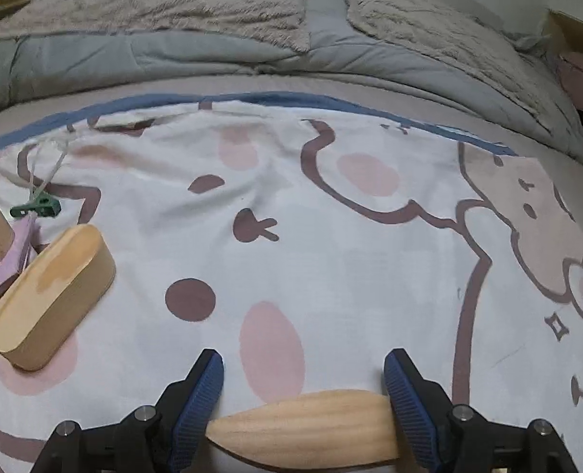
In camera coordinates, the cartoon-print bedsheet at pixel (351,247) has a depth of 17.2 cm.
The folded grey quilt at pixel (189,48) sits 41.7 cm from the camera.
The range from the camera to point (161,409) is 7.2 cm.
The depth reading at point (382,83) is 53.7 cm.
